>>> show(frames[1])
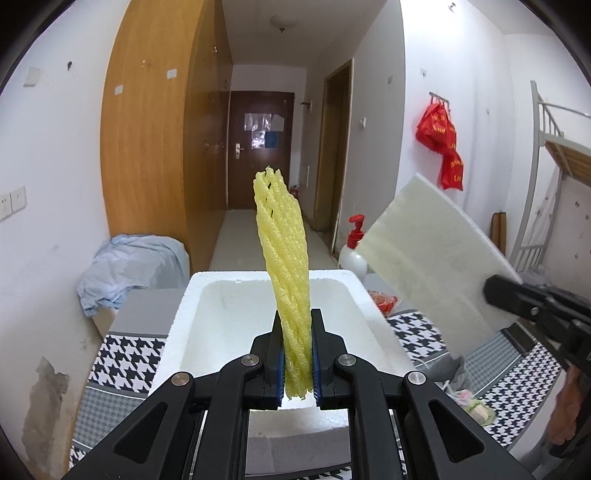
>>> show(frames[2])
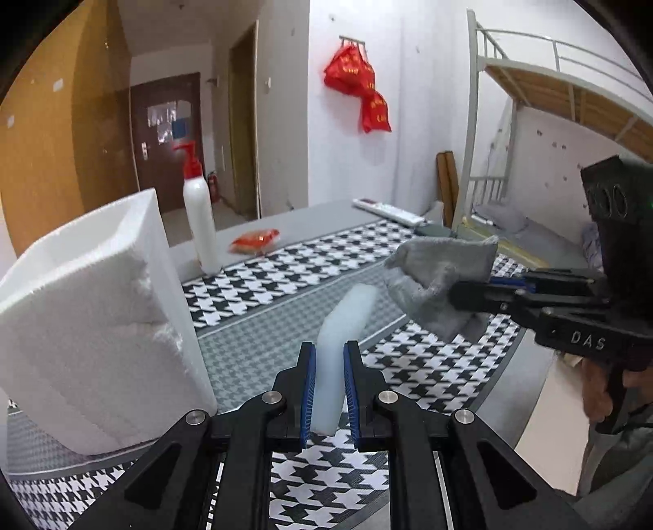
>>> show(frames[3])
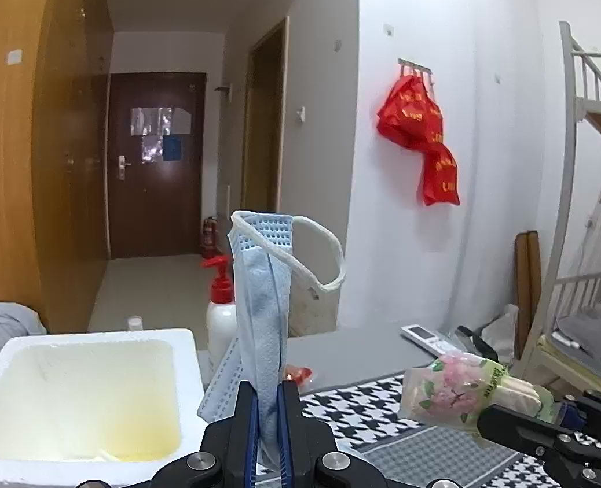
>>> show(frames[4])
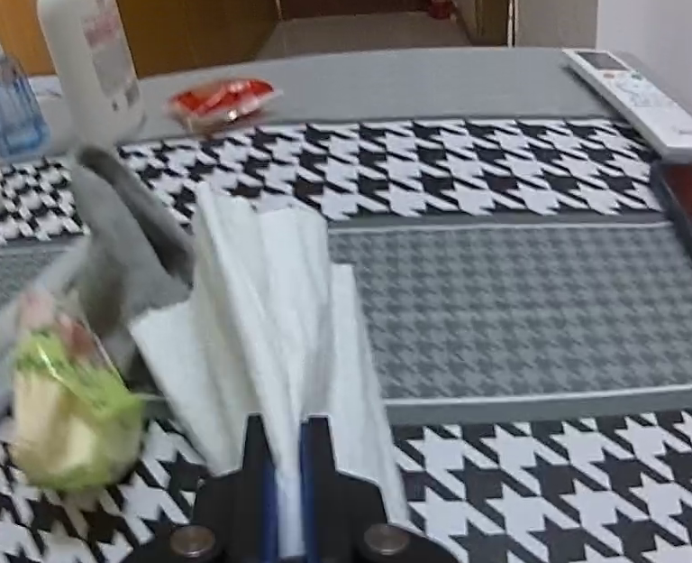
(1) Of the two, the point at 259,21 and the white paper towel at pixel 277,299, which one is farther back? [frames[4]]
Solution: The point at 259,21
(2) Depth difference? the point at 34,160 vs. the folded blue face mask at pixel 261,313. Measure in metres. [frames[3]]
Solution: 0.946 m
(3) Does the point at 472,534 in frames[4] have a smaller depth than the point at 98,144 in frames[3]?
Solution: Yes
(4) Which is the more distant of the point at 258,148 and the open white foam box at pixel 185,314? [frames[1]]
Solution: The point at 258,148
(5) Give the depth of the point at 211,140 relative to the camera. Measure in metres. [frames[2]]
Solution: 2.928 m
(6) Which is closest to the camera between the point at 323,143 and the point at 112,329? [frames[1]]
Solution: The point at 112,329
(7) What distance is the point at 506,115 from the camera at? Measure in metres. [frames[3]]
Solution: 1.799 m
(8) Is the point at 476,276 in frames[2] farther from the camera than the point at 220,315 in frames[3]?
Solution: No
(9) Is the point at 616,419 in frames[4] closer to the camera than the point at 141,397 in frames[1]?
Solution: Yes
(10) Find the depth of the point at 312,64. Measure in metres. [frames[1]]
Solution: 2.567 m
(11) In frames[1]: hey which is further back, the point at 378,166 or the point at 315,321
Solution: The point at 378,166
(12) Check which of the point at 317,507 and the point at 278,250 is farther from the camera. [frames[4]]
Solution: The point at 278,250
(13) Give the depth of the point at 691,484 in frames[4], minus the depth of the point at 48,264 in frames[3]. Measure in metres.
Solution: -1.101 m
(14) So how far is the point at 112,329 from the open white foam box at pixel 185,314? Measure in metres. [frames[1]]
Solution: 0.315 m
